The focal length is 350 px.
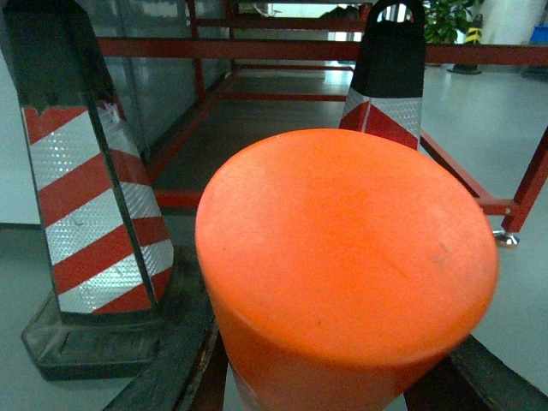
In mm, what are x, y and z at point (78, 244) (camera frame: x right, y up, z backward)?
(-367, -57, -621)

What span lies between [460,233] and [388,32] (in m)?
0.590

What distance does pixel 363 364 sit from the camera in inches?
2.51

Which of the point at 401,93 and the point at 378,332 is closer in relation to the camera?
the point at 378,332

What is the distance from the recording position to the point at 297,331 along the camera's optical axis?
0.065 metres

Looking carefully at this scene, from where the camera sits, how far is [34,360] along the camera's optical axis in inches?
25.77

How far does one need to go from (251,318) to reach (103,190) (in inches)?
23.69

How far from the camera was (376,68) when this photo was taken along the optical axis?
1.858 feet

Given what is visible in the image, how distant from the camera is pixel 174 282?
815 millimetres

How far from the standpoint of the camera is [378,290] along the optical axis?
0.067 m

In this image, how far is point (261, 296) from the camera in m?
0.067

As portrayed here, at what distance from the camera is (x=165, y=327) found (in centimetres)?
70.9

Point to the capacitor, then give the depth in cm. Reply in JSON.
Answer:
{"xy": [347, 248], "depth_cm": 6.8}

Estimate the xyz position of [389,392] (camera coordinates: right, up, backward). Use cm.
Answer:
(2.2, -3.6, -6.9)

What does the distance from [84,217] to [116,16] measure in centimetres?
99.8

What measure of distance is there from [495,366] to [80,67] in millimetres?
616

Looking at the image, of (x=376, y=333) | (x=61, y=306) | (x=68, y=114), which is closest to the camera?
(x=376, y=333)

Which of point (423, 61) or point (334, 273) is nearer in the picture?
point (334, 273)
